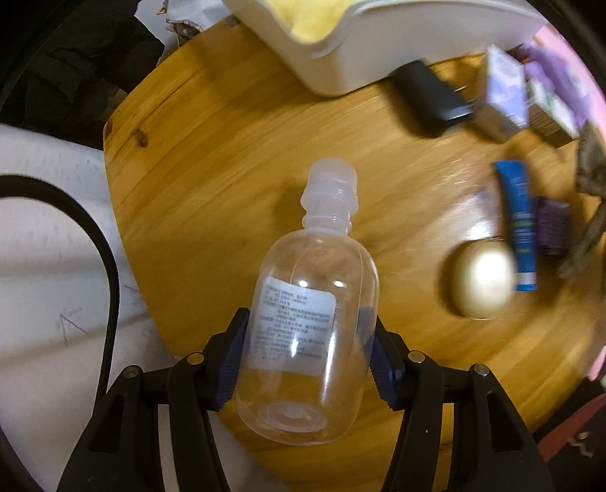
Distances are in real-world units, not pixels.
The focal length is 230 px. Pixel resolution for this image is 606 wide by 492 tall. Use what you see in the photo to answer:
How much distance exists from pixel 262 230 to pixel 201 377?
10.9 cm

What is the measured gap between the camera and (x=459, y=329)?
0.431 ft

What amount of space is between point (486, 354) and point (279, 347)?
6.44 inches

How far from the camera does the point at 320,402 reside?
8.0cm

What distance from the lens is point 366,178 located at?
14.3 cm

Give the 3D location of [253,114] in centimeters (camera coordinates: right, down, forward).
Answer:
(-3.6, -10.9, 15.6)

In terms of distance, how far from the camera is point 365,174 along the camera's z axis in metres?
0.14

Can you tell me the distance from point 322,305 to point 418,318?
87mm

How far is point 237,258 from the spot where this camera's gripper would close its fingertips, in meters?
0.07

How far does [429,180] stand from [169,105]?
0.25m

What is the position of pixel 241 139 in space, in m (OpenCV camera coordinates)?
(-0.044, -0.088, 0.159)

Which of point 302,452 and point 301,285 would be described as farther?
point 302,452

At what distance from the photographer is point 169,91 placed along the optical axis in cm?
18.0

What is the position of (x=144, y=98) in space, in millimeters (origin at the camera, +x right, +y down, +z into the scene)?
(-189, -191, 188)

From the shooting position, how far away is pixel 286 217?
156 millimetres

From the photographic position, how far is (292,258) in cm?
10.0

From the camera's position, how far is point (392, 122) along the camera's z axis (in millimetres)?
136

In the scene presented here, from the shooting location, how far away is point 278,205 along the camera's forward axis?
156 mm

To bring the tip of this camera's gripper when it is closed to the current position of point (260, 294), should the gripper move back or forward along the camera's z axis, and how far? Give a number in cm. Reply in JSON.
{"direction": "back", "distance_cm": 3.2}

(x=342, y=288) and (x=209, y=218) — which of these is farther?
(x=209, y=218)

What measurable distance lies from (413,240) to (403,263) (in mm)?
16

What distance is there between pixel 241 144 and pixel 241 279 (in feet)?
0.33

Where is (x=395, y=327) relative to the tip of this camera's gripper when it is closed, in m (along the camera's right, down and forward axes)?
(0.064, 0.014, 0.012)

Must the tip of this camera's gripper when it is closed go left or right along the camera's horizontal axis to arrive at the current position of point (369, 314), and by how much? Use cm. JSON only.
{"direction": "right", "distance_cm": 3.1}

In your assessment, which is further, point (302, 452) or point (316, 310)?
point (302, 452)
